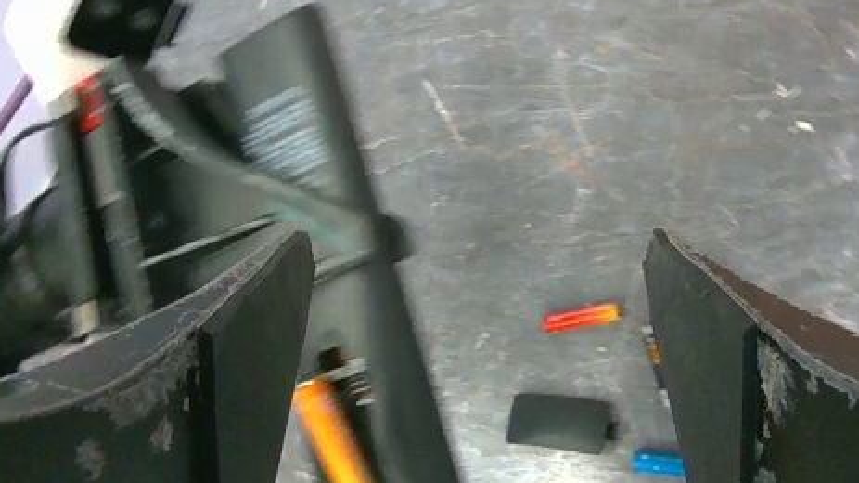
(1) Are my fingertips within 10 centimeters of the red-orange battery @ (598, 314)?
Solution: no
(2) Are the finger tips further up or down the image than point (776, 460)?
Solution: up
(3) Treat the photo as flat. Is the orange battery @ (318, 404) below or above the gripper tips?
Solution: below
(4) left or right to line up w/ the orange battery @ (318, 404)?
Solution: left
